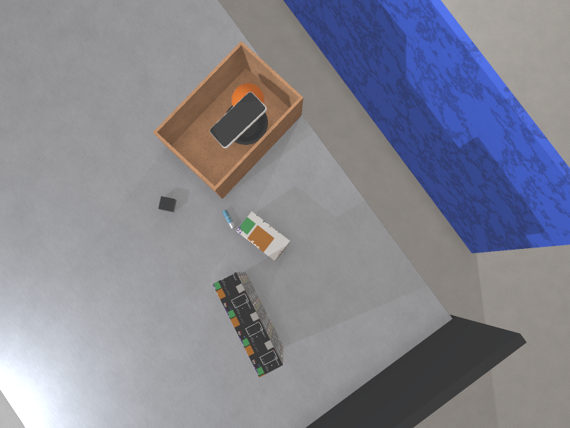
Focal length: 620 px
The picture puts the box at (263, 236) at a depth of 1.5 metres.
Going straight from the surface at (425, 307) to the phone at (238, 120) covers 0.7 metres.
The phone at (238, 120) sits 1.5 metres from the camera.
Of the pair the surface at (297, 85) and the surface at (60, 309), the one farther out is the surface at (297, 85).
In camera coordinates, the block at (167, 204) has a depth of 1.6 metres.
